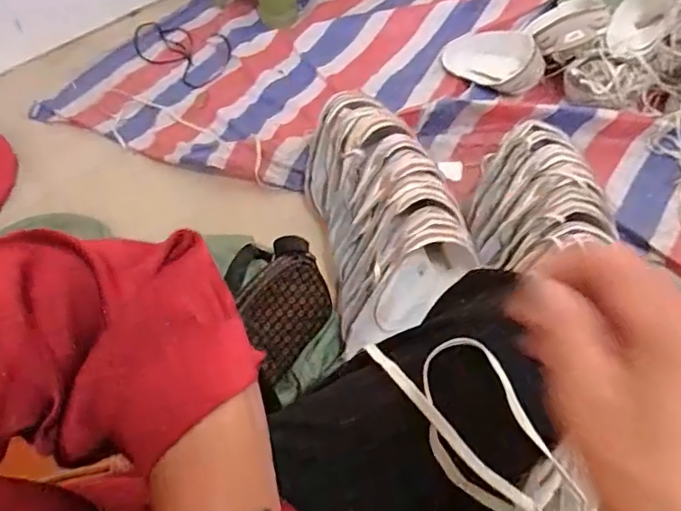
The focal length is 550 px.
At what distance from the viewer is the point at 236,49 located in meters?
1.477

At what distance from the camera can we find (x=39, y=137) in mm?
1400

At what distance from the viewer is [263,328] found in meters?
0.854

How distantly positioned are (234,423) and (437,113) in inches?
40.60

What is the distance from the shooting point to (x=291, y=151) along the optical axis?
1159 mm

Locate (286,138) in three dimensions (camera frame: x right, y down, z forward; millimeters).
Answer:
(-117, -255, 1178)

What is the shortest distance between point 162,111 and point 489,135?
0.792 meters

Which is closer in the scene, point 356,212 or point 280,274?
point 280,274

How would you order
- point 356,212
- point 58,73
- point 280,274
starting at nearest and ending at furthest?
point 280,274 < point 356,212 < point 58,73

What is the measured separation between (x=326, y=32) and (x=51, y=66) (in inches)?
31.59

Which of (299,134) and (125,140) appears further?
(125,140)

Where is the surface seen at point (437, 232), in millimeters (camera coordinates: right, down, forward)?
(154, -37, 857)

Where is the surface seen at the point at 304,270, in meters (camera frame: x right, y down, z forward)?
(-0.057, 0.023, 0.872)

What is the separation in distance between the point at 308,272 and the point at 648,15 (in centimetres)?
105.4

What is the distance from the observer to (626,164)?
1146mm

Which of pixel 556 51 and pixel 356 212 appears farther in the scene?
pixel 556 51

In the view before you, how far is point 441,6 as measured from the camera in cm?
143.2

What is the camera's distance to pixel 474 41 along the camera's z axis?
1325 millimetres

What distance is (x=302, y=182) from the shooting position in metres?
1.128

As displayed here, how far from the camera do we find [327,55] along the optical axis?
143.9cm

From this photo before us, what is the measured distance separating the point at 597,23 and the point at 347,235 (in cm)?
75.9

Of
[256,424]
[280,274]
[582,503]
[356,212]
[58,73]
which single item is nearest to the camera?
[256,424]

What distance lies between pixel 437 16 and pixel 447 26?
4.5 cm
